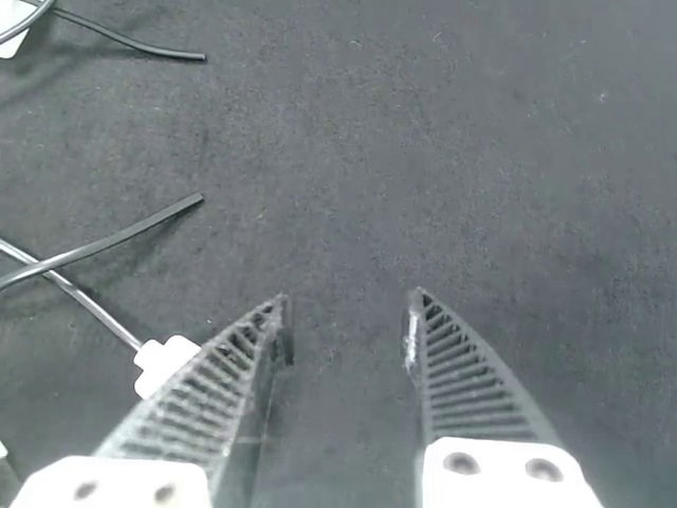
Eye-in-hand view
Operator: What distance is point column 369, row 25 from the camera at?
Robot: Maybe 27.1 centimetres.
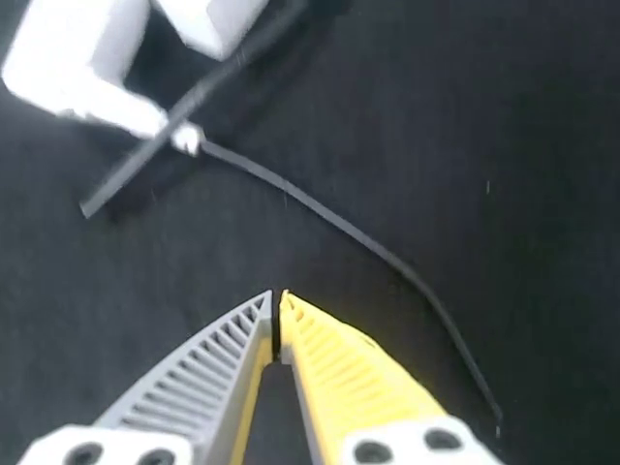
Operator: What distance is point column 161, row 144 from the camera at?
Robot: Maybe 14.5 centimetres.
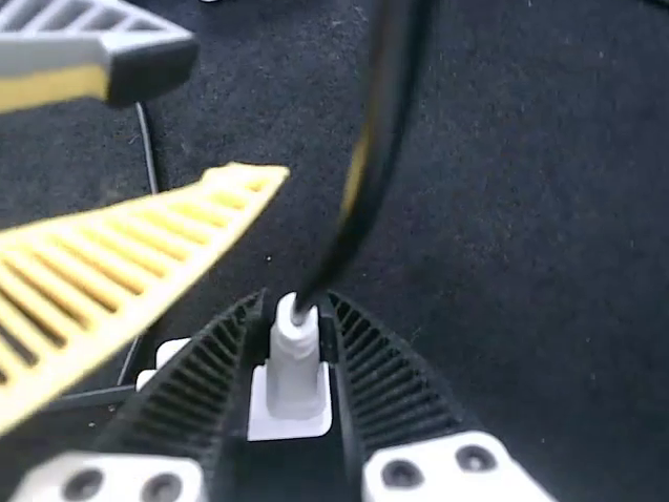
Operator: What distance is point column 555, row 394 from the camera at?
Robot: Maybe 14.7 centimetres.
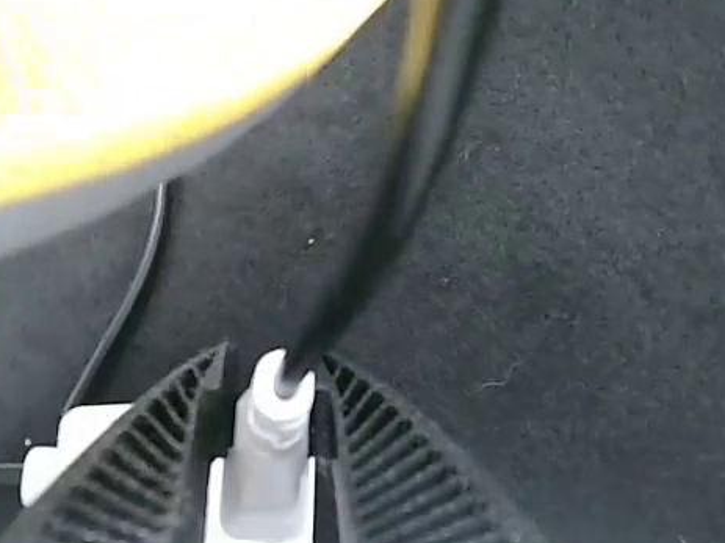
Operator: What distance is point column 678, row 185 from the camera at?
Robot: Maybe 17.0 centimetres.
